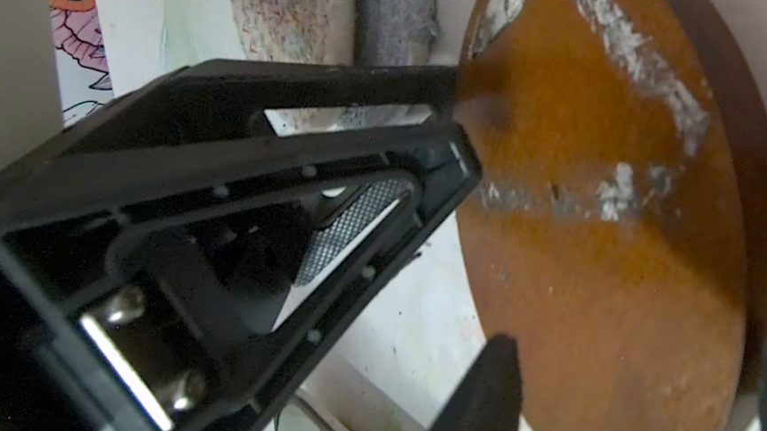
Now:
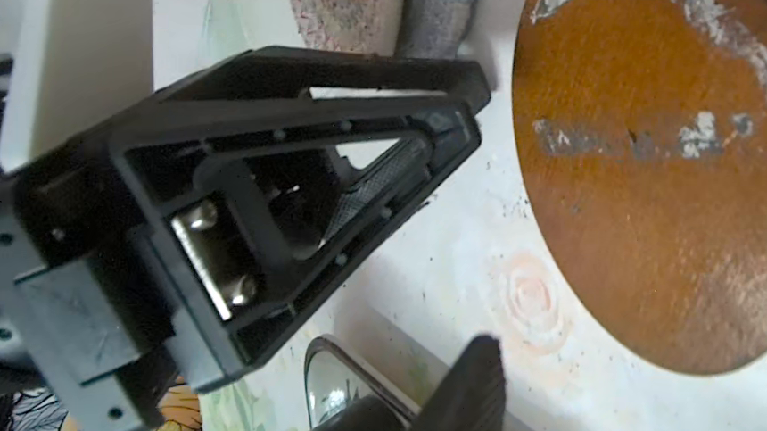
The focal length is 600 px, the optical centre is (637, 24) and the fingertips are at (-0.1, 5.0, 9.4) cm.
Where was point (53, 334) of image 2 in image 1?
out of view
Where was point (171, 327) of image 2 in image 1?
out of view
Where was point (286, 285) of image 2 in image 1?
[245, 376]
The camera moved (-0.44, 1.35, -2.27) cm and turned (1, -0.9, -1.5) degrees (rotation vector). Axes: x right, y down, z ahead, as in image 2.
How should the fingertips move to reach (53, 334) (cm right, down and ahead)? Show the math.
Same point in image 1: out of view, so can't triangulate
Depth by eye ~ 13.4 cm
Right of the camera ~ -13.1 cm
Down from the camera ~ 6.4 cm
From the fingertips = (right, down, depth) - fingertips = (-13.1, 6.4, 13.4) - (-0.1, 5.0, 9.4) = (-13.0, 1.4, 4.0) cm
Between the fingers? no
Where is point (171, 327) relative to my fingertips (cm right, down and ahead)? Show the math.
Same point in image 1: out of view, so can't triangulate
Depth by eye ~ 14.7 cm
Right of the camera ~ -11.4 cm
Down from the camera ~ 6.9 cm
From the fingertips = (right, down, depth) - fingertips = (-11.4, 6.9, 14.7) - (-0.1, 5.0, 9.4) = (-11.3, 1.9, 5.3) cm
Between the fingers? no
